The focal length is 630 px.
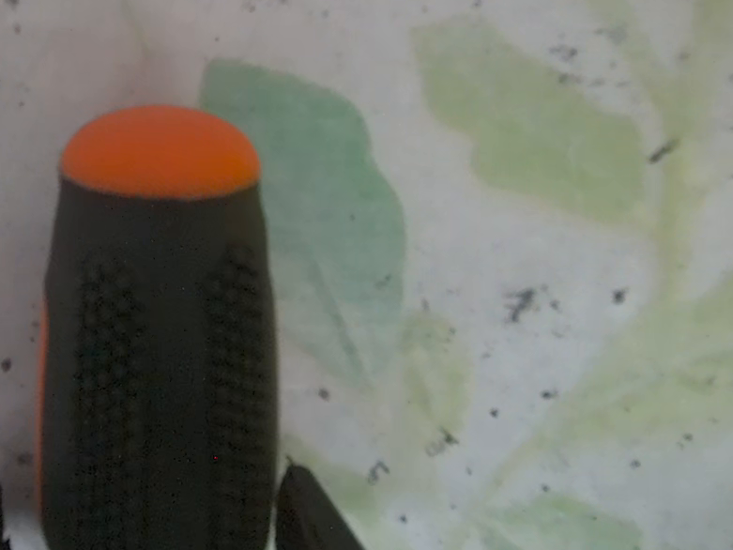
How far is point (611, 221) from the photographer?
4.72 inches

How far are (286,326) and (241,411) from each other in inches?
1.13

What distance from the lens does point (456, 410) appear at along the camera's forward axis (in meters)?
0.12

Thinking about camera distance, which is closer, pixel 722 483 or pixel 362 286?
pixel 362 286

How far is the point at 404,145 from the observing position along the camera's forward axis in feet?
0.33

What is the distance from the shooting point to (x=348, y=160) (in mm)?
98

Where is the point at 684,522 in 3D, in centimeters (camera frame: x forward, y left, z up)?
(14.9, -5.2, -3.9)

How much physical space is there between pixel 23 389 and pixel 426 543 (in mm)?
75

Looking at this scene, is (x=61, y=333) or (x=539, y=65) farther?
(x=539, y=65)

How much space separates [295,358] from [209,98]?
41mm

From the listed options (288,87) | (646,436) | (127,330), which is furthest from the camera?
(646,436)

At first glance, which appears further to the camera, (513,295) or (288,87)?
(513,295)

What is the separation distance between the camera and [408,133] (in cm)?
10.0

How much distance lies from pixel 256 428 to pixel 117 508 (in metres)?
0.02

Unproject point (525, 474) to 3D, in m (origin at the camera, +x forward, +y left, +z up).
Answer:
(0.131, -0.024, -0.030)

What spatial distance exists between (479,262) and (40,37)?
7.5cm

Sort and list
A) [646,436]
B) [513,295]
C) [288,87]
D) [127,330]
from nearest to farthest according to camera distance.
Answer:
[127,330] → [288,87] → [513,295] → [646,436]

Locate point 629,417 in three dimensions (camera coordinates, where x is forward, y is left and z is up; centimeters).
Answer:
(13.6, -4.1, -2.1)

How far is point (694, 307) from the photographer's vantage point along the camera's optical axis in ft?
0.43

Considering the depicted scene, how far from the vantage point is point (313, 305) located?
0.10 m

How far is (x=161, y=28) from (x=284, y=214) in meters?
0.03

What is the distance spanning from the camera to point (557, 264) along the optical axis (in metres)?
0.12

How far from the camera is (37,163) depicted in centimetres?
7.8
